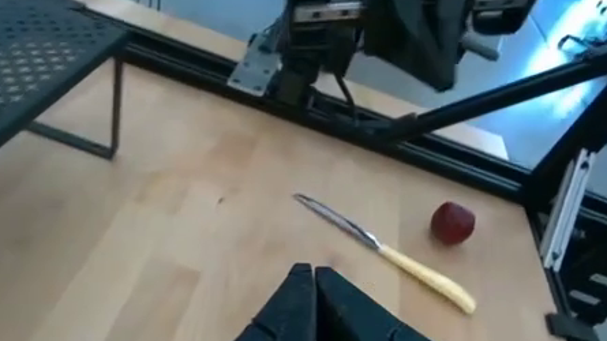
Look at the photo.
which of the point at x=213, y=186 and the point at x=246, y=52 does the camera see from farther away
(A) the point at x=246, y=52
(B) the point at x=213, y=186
(A)
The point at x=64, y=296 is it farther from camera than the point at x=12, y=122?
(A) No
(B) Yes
(B)
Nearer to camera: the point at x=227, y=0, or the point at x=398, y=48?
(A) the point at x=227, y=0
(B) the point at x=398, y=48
(B)
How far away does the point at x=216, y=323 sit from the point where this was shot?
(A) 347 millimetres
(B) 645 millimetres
(A)
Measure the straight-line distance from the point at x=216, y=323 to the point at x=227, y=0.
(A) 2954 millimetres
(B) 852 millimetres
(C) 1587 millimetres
(A)
